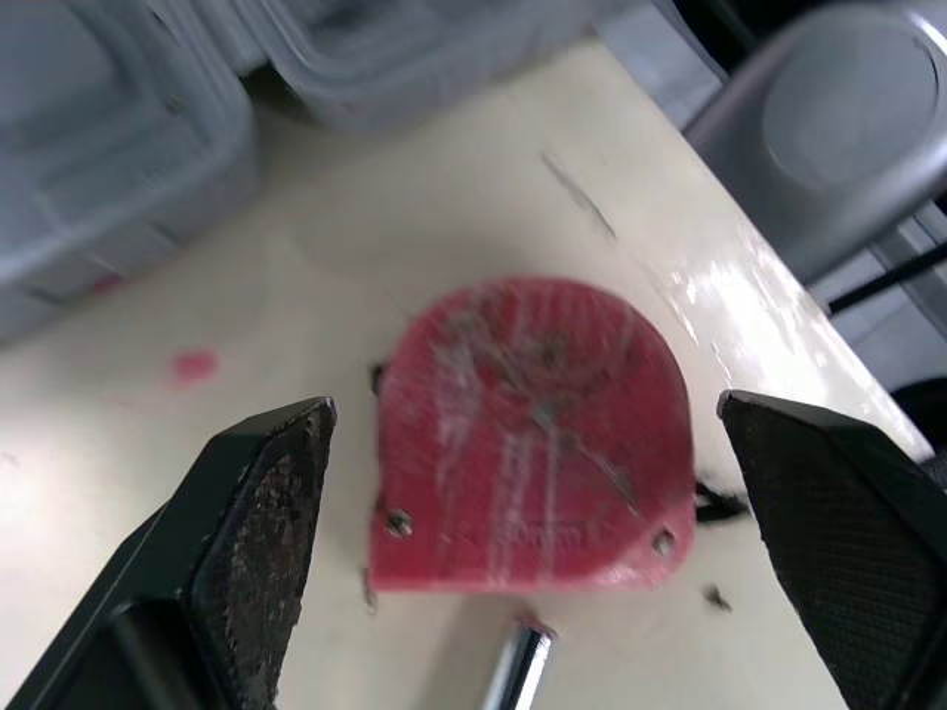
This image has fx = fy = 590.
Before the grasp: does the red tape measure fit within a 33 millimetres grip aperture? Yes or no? no
